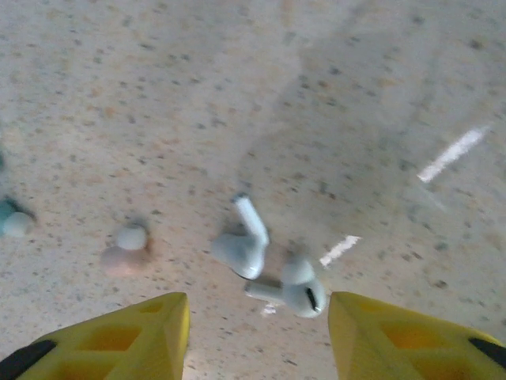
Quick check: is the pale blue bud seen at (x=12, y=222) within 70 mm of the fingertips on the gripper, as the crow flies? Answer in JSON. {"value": false}
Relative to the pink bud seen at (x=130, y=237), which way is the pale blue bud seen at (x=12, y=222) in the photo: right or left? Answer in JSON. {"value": "left"}
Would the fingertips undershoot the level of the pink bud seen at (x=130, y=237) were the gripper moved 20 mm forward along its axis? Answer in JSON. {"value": true}
